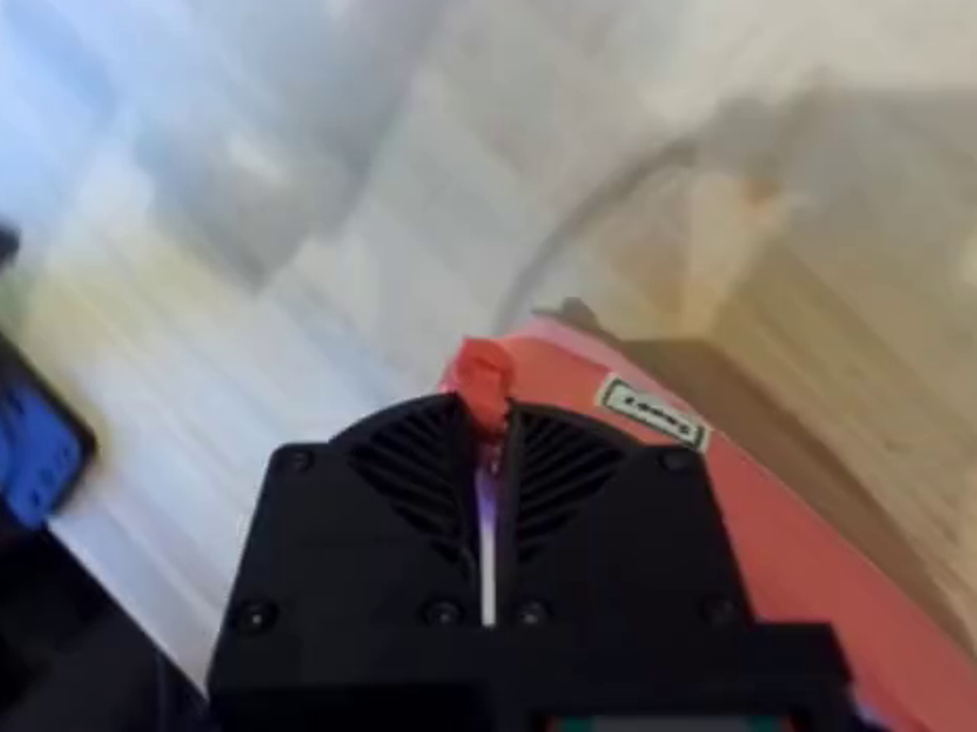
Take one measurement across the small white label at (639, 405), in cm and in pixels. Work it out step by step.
Real size ≈ 3.6 cm
Edges: (601, 386), (707, 439)
Size in the image = √((707 - 601)² + (439 - 386)²) = 119 px
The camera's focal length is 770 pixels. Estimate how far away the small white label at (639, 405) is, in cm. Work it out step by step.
Depth = focal length × real size / size in the image = 770 × 3.6 / 119 = 23.3 cm
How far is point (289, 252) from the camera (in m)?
0.322
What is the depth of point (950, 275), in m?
0.242
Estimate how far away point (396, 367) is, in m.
0.318
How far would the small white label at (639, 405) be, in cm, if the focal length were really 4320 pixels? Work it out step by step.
Depth = focal length × real size / size in the image = 4320 × 3.6 / 119 = 130.7 cm
